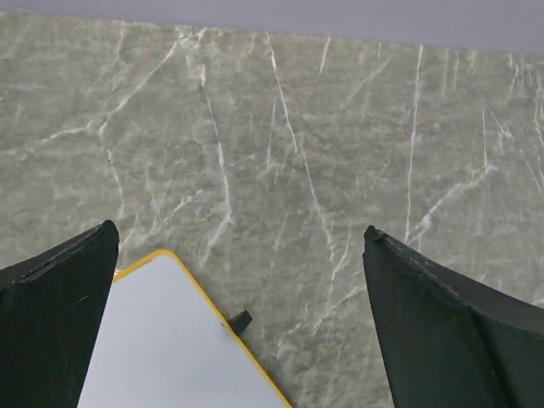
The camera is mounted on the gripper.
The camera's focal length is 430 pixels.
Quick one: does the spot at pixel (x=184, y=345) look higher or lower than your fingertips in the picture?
lower
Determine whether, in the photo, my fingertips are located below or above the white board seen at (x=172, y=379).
above
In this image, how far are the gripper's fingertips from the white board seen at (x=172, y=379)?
32.3 cm
